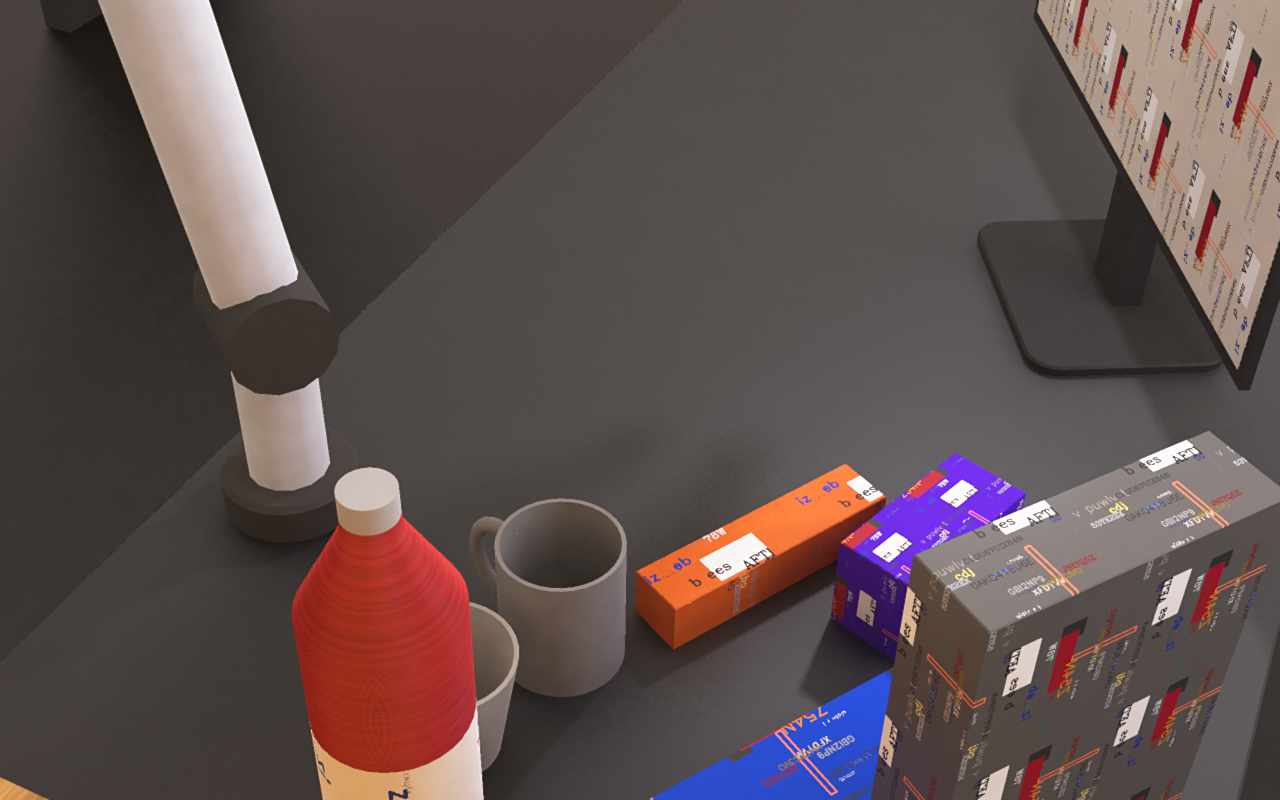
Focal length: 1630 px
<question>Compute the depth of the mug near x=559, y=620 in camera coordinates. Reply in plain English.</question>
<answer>The distance between the lens and the mug near x=559, y=620 is 102.3 cm.</answer>
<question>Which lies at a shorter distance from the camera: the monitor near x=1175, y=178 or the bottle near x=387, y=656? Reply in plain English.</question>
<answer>Checking the monitor near x=1175, y=178 against the bottle near x=387, y=656, the one with less depth is the bottle.</answer>
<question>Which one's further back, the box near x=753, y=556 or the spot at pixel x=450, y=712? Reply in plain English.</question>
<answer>As for the box near x=753, y=556 and the spot at pixel x=450, y=712, the farther away is the box near x=753, y=556.</answer>
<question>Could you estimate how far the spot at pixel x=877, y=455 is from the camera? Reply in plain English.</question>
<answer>The depth of the spot at pixel x=877, y=455 is 126.0 cm.</answer>
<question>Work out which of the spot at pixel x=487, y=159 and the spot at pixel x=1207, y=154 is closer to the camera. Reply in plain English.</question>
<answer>Of the spot at pixel x=487, y=159 and the spot at pixel x=1207, y=154, the lower depth value goes to the spot at pixel x=1207, y=154.</answer>
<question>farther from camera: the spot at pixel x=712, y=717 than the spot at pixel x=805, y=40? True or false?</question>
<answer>false</answer>
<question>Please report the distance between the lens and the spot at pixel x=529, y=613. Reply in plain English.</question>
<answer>Seen from the camera, the spot at pixel x=529, y=613 lies at a depth of 102.5 cm.</answer>
